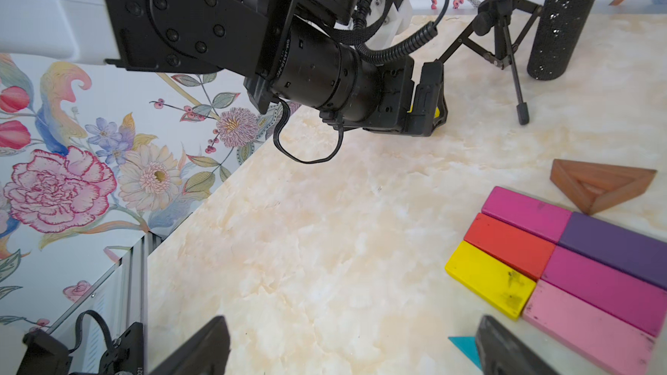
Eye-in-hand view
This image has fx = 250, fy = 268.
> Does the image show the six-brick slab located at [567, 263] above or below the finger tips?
above
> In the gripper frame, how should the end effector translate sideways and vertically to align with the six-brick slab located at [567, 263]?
15.9 cm to the right, 4.2 cm down
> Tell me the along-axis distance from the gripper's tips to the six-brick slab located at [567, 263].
around 8.4 cm
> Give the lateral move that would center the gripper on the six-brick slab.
15.9 cm to the right
